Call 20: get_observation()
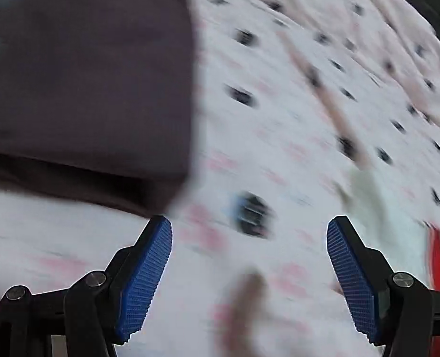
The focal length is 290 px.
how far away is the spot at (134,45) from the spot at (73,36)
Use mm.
36mm
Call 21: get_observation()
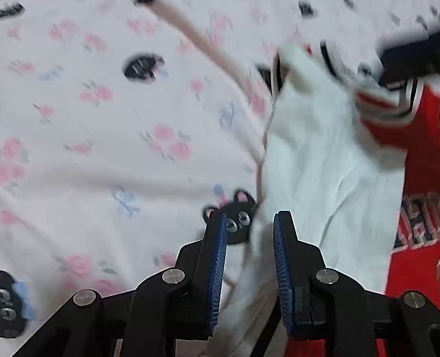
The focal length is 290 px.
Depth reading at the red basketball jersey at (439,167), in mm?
208mm
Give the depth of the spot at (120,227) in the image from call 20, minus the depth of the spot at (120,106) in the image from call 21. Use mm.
-23mm
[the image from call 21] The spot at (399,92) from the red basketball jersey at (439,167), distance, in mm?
92mm
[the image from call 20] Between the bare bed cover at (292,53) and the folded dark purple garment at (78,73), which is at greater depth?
The bare bed cover
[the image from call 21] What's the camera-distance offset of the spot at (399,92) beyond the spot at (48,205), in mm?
123mm
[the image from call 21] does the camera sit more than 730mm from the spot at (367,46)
Nope
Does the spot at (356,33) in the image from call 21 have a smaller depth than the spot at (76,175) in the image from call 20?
Nope
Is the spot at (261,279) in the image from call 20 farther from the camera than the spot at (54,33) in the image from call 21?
Nope
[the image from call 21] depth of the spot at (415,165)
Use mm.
200mm
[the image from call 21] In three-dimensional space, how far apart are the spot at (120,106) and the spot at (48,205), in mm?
77mm
